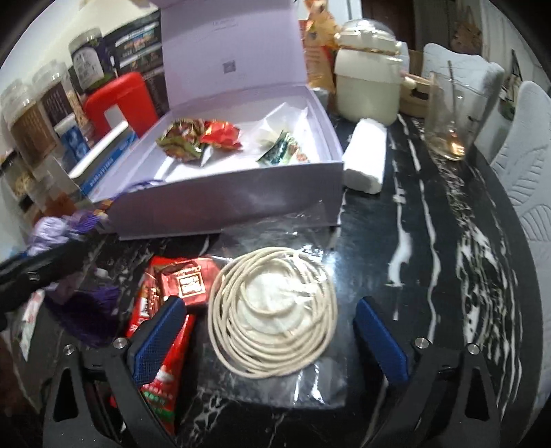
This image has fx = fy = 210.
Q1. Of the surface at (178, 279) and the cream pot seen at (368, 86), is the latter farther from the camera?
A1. yes

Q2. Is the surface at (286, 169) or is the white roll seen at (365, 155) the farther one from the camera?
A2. the white roll seen at (365, 155)

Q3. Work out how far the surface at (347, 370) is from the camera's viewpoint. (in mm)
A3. 98 mm

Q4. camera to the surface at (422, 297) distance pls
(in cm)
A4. 11 cm

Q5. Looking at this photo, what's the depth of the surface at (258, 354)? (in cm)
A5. 10 cm

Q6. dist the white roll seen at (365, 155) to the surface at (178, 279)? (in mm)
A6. 192 mm

